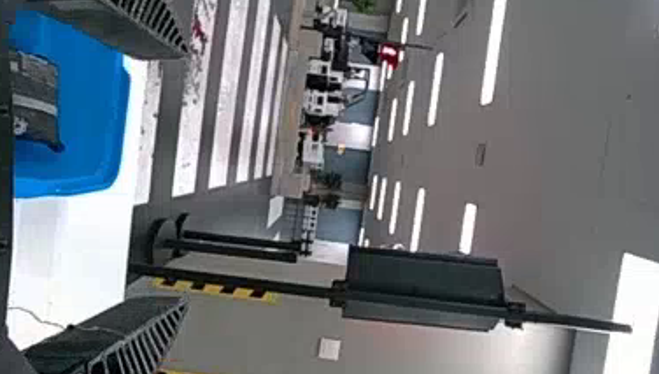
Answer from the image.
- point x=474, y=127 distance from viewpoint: 4.4 m
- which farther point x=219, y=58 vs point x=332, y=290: point x=219, y=58
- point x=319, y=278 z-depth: 2.5 m
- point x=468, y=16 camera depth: 5.1 m
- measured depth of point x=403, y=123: 7.7 m
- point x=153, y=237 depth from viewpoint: 2.2 m
